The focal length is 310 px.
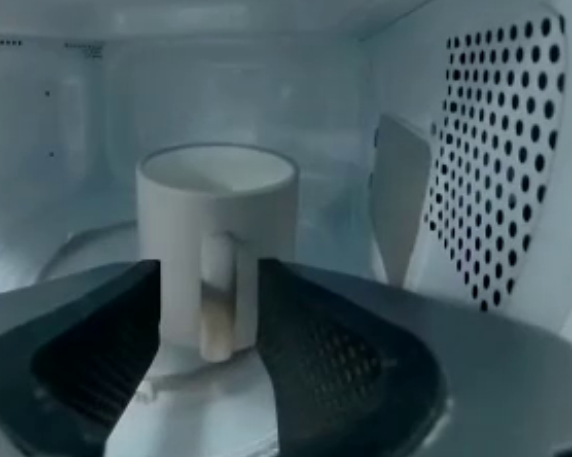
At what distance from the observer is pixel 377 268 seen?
18.1 centimetres

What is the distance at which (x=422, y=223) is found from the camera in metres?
0.122

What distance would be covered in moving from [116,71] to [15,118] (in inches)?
5.01

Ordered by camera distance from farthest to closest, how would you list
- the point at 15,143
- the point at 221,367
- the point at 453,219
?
the point at 15,143, the point at 221,367, the point at 453,219

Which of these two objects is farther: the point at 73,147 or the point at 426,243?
the point at 73,147

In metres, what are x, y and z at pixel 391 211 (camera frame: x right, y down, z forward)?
(0.054, -0.007, 0.167)

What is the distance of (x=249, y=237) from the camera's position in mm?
121

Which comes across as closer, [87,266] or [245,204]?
[245,204]

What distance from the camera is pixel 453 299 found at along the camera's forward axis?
9.1 centimetres

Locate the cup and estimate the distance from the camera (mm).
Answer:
(252, 200), 115 mm

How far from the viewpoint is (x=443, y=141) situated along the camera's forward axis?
4.04 inches

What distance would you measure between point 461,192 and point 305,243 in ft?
0.551

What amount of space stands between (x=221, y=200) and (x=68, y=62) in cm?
27.9

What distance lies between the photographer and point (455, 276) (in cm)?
9.1

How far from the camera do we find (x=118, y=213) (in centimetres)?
27.6

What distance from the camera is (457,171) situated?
93 mm

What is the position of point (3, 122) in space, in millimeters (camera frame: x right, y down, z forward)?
(-237, -71, 184)

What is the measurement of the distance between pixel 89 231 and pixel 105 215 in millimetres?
30
